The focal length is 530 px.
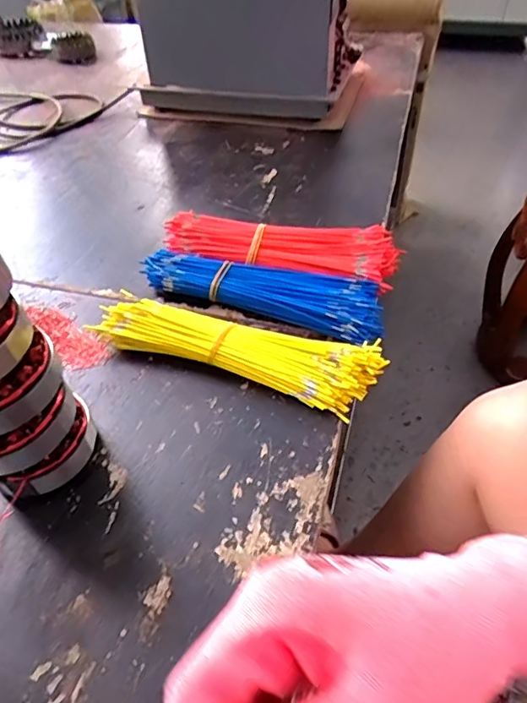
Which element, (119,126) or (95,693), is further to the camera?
(119,126)

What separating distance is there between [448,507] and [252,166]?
0.526 meters

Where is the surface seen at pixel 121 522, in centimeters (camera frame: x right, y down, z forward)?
(-10.7, 12.8, 39.6)

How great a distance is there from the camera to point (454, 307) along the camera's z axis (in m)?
1.259

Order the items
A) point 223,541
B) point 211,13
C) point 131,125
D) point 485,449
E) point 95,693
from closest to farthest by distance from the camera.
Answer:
point 95,693 < point 223,541 < point 485,449 < point 211,13 < point 131,125

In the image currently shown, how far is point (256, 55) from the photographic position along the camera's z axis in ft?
2.666

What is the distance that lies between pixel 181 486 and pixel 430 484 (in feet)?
0.762

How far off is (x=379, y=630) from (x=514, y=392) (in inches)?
12.95

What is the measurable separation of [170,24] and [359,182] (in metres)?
0.388

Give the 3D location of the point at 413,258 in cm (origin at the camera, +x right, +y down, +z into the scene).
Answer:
(38.0, -23.4, 133.8)

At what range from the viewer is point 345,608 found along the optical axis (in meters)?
0.162

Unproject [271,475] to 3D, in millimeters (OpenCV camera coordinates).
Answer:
(6, 97, 414)

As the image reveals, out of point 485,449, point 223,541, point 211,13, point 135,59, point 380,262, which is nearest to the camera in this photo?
point 223,541

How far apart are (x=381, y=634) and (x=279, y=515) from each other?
0.767 feet

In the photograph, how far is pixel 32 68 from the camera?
42.97 inches

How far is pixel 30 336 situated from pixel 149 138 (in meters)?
0.588

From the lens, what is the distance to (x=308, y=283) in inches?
21.08

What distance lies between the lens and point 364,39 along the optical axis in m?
1.073

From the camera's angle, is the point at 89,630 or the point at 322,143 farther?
the point at 322,143

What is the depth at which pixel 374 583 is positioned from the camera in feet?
0.561

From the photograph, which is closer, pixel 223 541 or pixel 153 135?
pixel 223 541

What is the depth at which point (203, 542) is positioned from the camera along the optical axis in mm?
380

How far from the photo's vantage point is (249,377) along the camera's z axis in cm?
47.4
